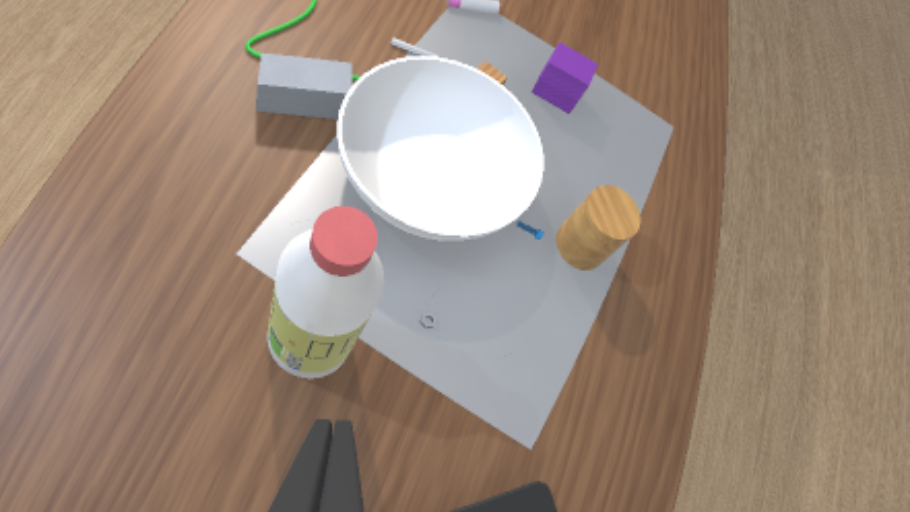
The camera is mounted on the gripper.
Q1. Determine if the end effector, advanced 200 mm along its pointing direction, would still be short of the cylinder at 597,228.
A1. Yes

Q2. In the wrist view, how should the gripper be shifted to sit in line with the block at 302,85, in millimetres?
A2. Left by 49 mm; up by 114 mm

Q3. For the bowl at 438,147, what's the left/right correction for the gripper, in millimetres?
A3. Right by 56 mm

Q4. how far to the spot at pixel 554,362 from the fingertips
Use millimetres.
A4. 355 mm

